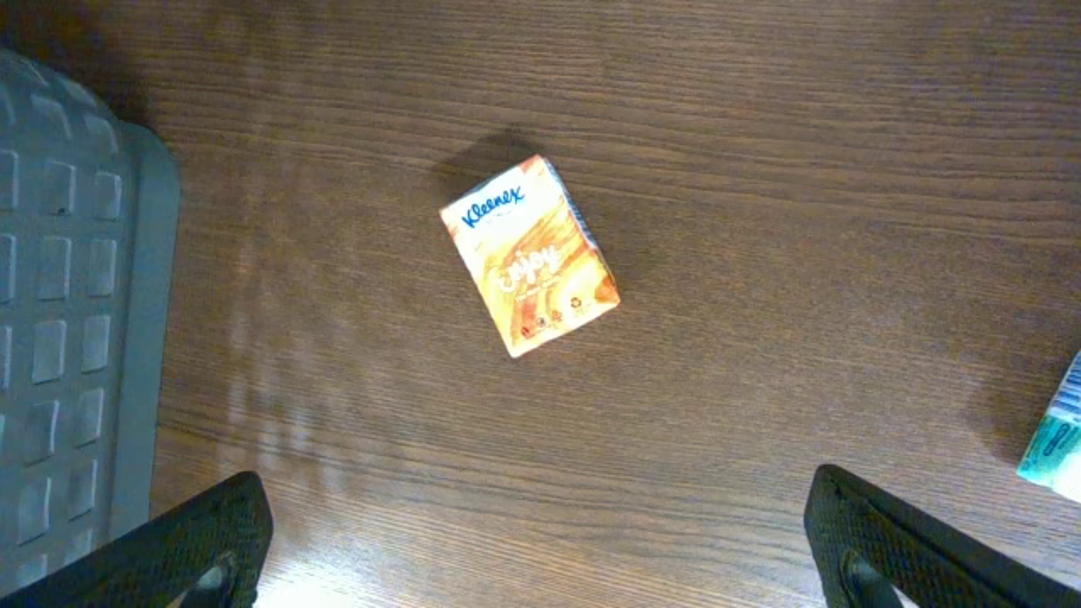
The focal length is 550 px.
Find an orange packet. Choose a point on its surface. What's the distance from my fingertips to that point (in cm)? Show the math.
Where the fingertips would meet: pixel (536, 499), depth ~ 9.5 cm
Orange packet: pixel (519, 233), depth ~ 23.7 cm
Forward = object depth - fingertip depth = 23.7 - 9.5 = 14.2 cm
Right of the fingertips ~ -0.9 cm
Down from the fingertips ~ -6.4 cm
Distance = sqrt(forward**2 + right**2 + down**2) = sqrt(14.2**2 + (-0.9)**2 + (-6.4)**2) = 15.6 cm
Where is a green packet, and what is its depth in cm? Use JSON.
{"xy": [1049, 466], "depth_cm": 21.1}
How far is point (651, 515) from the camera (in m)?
0.260
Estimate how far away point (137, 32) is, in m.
0.306
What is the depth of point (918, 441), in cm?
23.3
